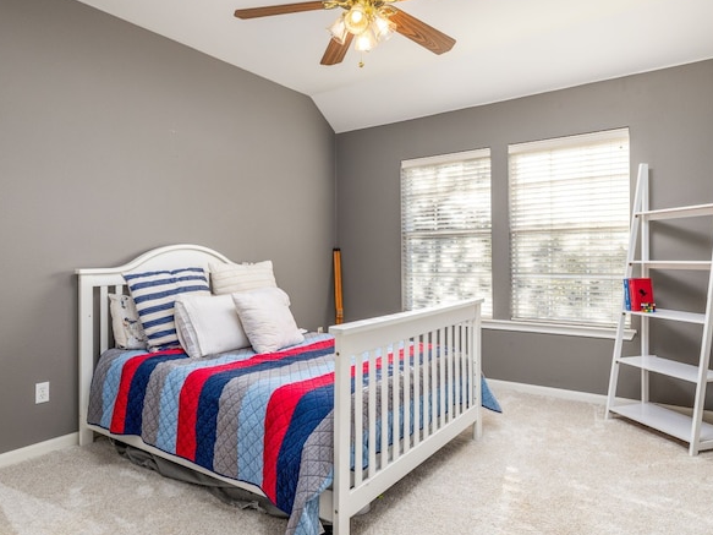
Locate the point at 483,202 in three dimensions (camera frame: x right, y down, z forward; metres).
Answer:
(1.05, -0.54, 3.88)

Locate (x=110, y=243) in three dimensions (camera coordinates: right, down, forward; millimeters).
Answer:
(-1498, -150, 2863)

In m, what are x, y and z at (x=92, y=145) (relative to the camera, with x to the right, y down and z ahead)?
(-1.57, -0.73, 2.78)

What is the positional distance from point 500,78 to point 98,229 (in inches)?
117

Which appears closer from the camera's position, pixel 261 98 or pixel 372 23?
pixel 372 23

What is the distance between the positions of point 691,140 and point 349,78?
249 centimetres

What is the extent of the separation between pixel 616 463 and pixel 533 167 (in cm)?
215

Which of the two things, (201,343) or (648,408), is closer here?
(201,343)

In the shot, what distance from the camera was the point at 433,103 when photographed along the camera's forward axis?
3.93 m

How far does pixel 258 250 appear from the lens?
3835 millimetres

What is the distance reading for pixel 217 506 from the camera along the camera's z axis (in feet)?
6.69

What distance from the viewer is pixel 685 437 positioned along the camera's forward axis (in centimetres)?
257

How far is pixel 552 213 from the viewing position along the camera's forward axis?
11.7ft

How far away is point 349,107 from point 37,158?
8.29 ft

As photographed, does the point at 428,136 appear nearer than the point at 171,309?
No

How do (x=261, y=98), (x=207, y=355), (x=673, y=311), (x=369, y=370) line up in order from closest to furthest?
(x=369, y=370)
(x=207, y=355)
(x=673, y=311)
(x=261, y=98)

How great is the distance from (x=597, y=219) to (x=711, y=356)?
1.11 metres

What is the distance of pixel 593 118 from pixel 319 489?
310cm

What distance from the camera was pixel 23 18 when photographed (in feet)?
8.10

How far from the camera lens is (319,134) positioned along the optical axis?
443 cm

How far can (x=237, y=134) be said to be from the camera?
3654 mm

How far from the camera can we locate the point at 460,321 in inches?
104

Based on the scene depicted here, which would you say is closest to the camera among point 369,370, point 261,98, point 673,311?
point 369,370
